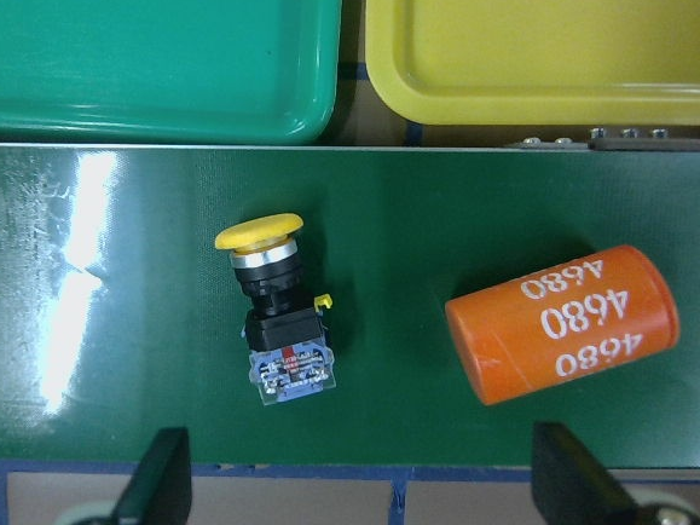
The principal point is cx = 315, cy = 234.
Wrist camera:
Suppose the camera sits at the origin with axes x right, y down, z forward. Where, in metres, is the yellow-capped button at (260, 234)?
Answer:
(-0.022, 0.000, 0.228)
Work out the vector from the gripper's fingertips to the orange cylinder, giving x, y, z in metres along the camera axes x right, y down, z forward.
Answer:
(0.088, -0.025, 0.058)
